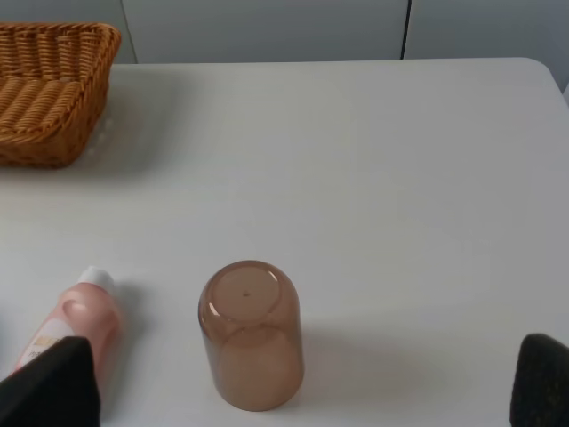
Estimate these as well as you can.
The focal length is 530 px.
- Tell me how far it is between the point at (172, 282) and the pink bottle at (72, 325). No need to be exact.
- about 9 centimetres
- Along the camera's optical axis, how much farther is the pink bottle at (72, 325) than the brown translucent cup at (251, 334)? No need to be exact.
- about 7 centimetres
- Estimate the camera's range to the point at (172, 282). No need to be exact.
- about 44 centimetres
- Could you check if the point at (120, 310) is closer to the camera than 80 centimetres?
- yes
- Along the viewing direction, how far away is the point at (162, 132)? No need to be exact.
- about 58 centimetres
- Can you tell if the point at (486, 21) is closer to the camera than the point at (254, 381)?
- no
